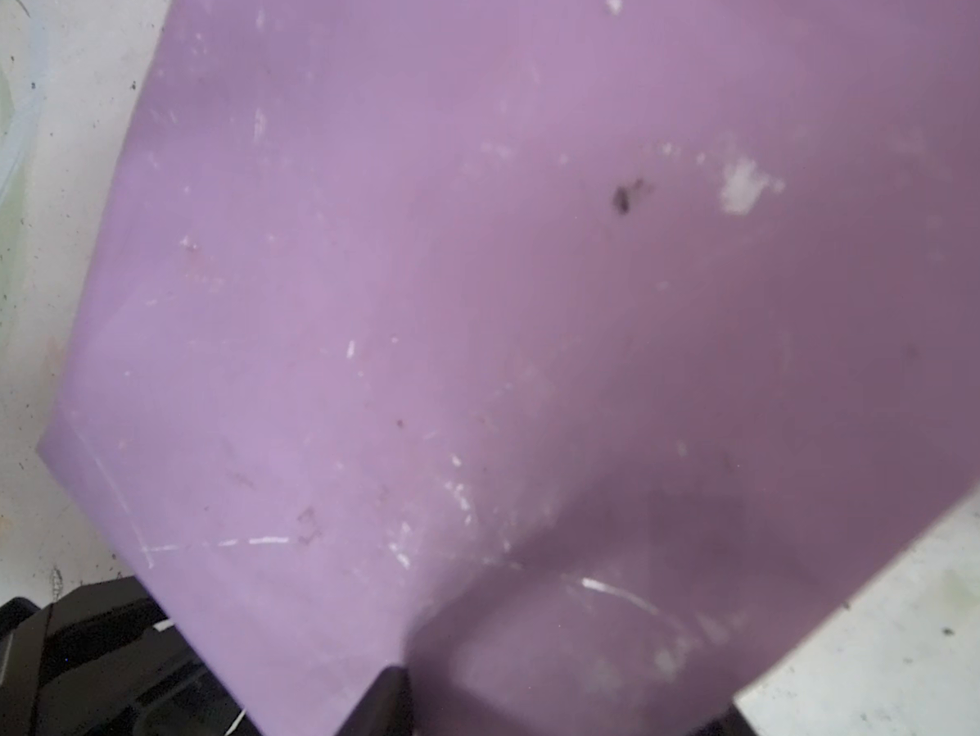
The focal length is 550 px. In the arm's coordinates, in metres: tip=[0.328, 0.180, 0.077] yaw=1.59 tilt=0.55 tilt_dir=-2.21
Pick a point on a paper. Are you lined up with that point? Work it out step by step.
Paper: pixel (539, 201)
Going straight down, the gripper lands at: (643, 541)
Gap right in the picture ≈ 0.005 m, after correcting for the viewing angle (in raw pixels, the point is left of the landing spot)
Gap up in the picture ≈ 0.075 m
Picture right, in the arm's axes = (cos(yaw), sin(yaw)) = (cos(1.59), sin(1.59)) = (-0.019, 1.000)
Picture up, in the arm's axes = (-sin(yaw), cos(yaw)) = (-1.000, -0.019)
Move = gap right × picture right + gap up × picture up = 0.005 × (-0.019, 1.000) + 0.075 × (-1.000, -0.019) = (-0.075, 0.004) m
Goal = tip + move = (0.328, 0.180) + (-0.075, 0.004) = (0.253, 0.184) m
Distance to move = √((-0.075)² + 0.004²) = 0.075 m
Lined up (within 0.02 m)? 0.075 ≥ 0.02, so no
